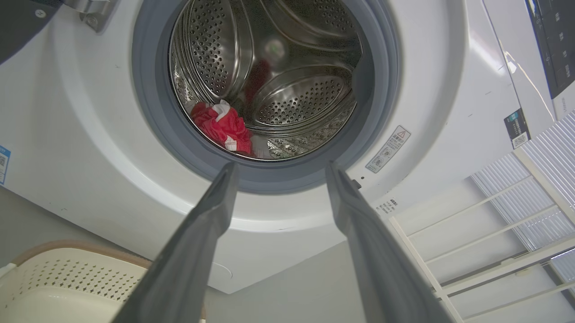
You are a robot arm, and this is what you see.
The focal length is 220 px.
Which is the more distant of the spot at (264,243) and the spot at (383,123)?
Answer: It's the spot at (264,243).
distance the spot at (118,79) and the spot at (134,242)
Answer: About 33.8cm.
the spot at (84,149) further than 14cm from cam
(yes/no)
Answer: Yes.
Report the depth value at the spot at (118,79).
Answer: Depth: 28.1cm.
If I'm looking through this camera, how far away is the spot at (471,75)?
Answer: It's roughly 25.7cm from the lens.
